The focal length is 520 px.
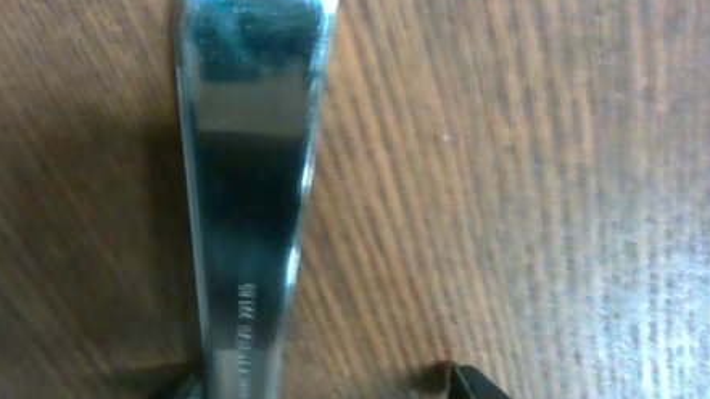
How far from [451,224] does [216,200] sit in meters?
0.04

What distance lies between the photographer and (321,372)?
9.5 cm

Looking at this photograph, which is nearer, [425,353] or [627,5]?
[627,5]

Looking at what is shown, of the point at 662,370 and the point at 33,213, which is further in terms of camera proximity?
the point at 662,370

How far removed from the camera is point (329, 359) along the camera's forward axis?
0.09 metres

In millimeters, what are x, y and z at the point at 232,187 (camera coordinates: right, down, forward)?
(-18, -2, 76)

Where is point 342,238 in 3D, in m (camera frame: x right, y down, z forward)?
(-0.002, 0.006, 0.083)

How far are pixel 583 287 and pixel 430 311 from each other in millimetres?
27

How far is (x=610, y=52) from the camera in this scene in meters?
0.07

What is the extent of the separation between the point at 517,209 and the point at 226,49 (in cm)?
5.0

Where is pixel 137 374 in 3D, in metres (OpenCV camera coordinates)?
(-0.039, 0.032, 0.092)

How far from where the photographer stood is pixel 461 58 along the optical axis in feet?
0.24

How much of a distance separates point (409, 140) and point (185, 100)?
0.03m

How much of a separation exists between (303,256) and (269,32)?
0.04m

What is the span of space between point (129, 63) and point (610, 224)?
0.08 m

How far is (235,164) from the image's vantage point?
7.4 cm

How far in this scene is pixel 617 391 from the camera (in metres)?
0.10

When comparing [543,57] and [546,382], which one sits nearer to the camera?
[543,57]

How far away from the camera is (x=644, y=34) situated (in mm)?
73

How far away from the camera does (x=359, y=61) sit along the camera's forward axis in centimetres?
7.1

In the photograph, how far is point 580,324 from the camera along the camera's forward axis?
3.78 inches
